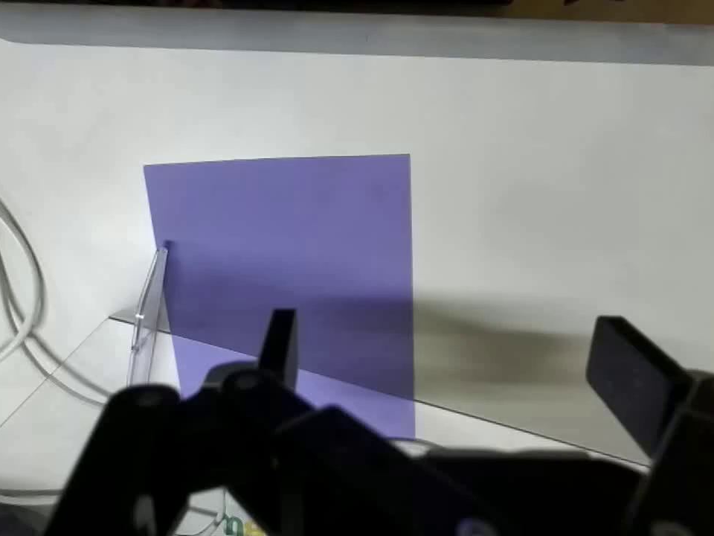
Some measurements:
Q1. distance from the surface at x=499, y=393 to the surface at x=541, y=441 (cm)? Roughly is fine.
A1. 8 centimeters

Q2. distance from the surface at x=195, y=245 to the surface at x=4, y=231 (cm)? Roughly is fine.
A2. 19 centimeters

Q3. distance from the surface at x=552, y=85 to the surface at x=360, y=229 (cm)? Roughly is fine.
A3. 22 centimeters

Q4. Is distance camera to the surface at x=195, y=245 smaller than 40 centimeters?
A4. No

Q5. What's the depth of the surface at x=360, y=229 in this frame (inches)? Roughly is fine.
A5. 21 inches

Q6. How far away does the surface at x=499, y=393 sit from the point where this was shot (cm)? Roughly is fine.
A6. 60 centimeters

